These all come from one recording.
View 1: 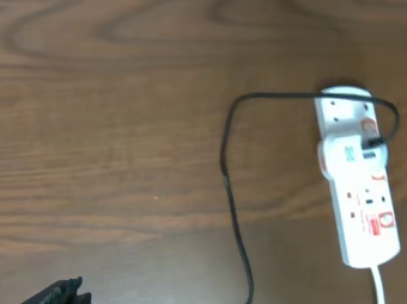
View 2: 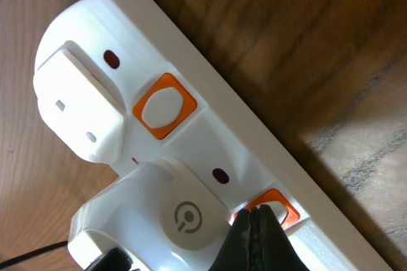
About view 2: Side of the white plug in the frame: left.
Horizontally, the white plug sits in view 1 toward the right.
